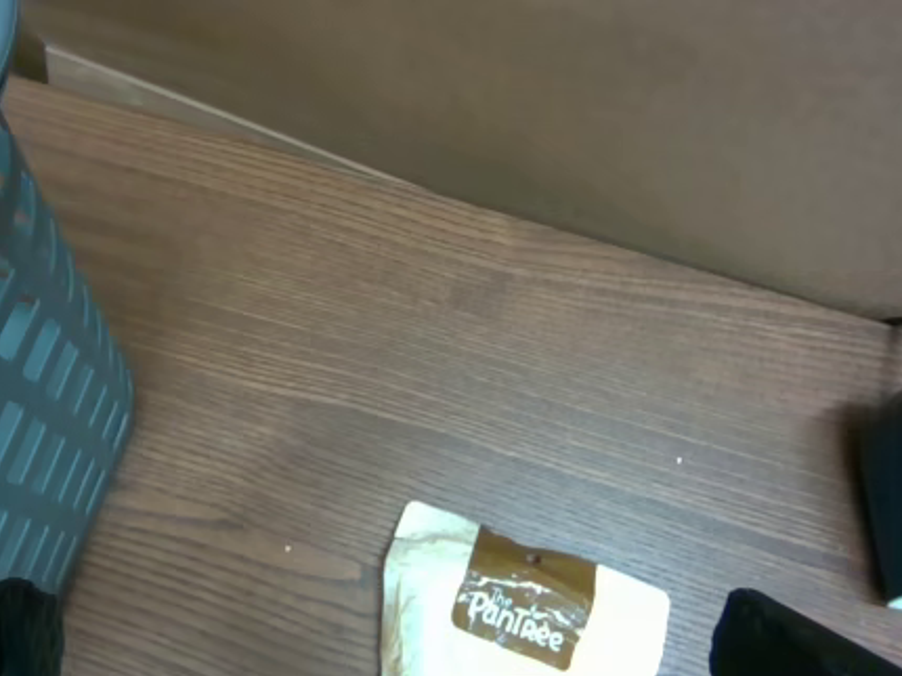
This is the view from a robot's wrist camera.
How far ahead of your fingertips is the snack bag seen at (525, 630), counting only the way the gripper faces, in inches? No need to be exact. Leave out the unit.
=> 8
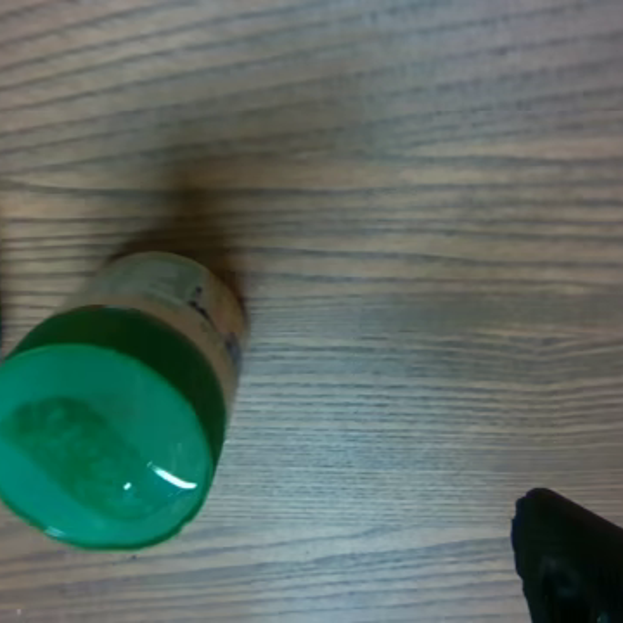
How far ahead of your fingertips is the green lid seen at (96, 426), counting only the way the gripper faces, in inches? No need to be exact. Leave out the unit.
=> 2
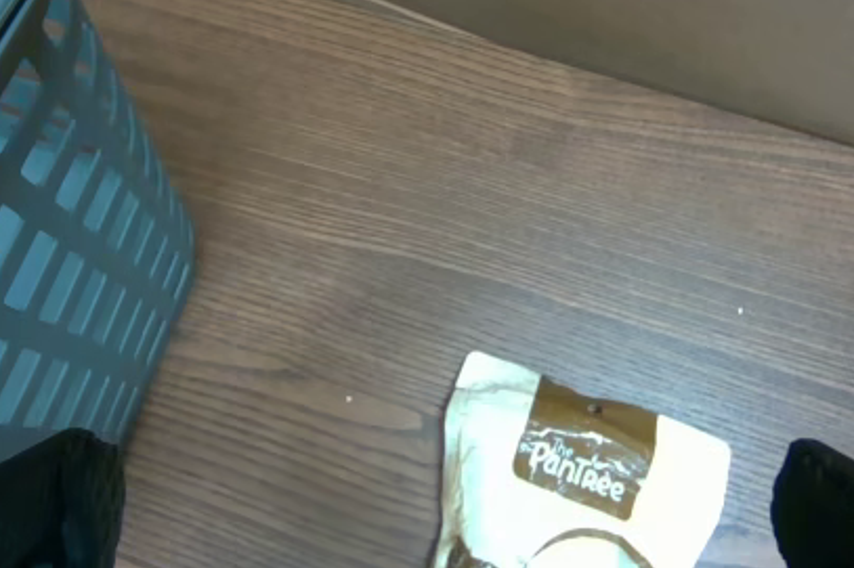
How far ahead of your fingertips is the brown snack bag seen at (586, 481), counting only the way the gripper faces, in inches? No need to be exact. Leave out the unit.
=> 8
